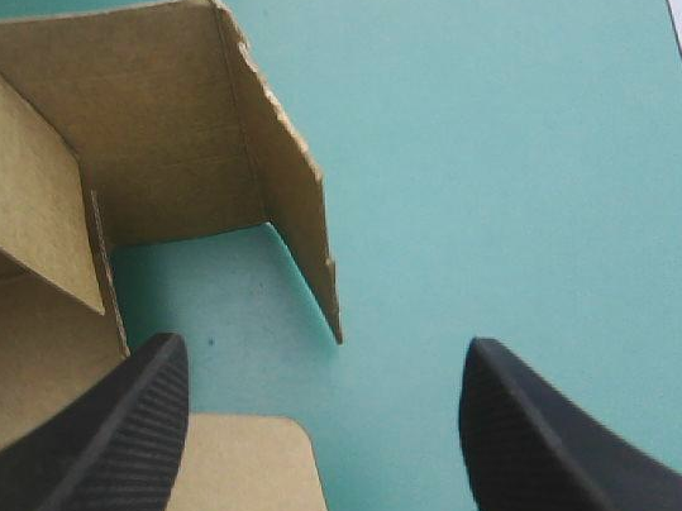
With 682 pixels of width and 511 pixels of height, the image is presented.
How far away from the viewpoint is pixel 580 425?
91mm

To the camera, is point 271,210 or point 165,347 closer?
point 165,347

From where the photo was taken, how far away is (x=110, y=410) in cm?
8.9

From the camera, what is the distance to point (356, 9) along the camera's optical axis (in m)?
0.478

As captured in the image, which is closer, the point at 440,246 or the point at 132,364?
the point at 132,364

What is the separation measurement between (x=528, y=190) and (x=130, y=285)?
27.2cm

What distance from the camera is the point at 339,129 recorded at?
44.2cm

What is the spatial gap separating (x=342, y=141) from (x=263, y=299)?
0.417 feet

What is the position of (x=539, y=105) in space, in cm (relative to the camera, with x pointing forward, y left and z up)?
(45.7, -14.4, 10.9)

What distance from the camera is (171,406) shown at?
0.360 ft

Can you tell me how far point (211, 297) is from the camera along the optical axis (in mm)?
396

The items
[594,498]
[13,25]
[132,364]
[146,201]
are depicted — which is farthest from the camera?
[146,201]

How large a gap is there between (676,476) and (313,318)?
322mm

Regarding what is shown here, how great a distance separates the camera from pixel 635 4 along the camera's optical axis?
1.607 ft

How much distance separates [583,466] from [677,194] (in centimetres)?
41.5

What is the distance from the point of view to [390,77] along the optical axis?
1.506 ft

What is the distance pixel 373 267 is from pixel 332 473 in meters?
0.127

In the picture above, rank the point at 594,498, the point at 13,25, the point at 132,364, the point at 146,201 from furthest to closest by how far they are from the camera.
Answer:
the point at 146,201
the point at 13,25
the point at 132,364
the point at 594,498

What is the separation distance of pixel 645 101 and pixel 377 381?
0.284 m

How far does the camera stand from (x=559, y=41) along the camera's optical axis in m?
0.476

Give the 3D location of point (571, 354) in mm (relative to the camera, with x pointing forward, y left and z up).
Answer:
(398, -142, -61)

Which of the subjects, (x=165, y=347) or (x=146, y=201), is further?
(x=146, y=201)

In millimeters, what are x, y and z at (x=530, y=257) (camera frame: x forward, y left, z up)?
(418, -124, -1)
